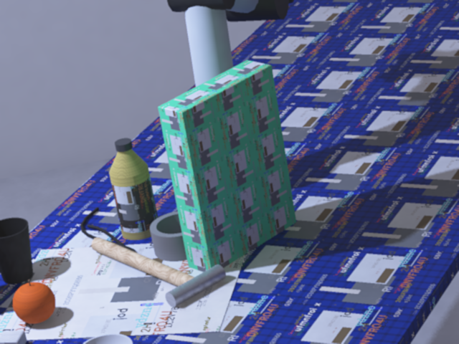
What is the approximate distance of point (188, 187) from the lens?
2.747m

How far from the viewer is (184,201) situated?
9.091 feet

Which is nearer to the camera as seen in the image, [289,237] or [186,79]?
[289,237]

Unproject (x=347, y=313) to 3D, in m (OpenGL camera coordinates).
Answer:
(0.185, -0.223, -2.619)

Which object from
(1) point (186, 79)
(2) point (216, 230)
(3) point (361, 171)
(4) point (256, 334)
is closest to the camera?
(4) point (256, 334)

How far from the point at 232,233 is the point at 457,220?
1.262ft

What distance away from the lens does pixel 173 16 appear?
5.420 metres

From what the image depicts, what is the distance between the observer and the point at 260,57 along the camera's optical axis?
3688mm

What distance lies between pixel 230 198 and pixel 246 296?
17.8cm

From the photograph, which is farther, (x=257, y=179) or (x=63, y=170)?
(x=63, y=170)

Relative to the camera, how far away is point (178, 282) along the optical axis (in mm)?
2763

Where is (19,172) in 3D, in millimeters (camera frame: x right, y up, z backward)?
(-704, -1, -5590)

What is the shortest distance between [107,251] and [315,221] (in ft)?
1.208

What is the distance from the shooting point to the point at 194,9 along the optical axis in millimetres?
2926

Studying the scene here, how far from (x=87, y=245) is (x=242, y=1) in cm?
51.9

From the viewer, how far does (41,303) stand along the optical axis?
2.712 metres

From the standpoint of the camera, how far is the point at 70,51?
543.4 cm

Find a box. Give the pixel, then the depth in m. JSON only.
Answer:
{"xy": [228, 165], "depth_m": 2.777}
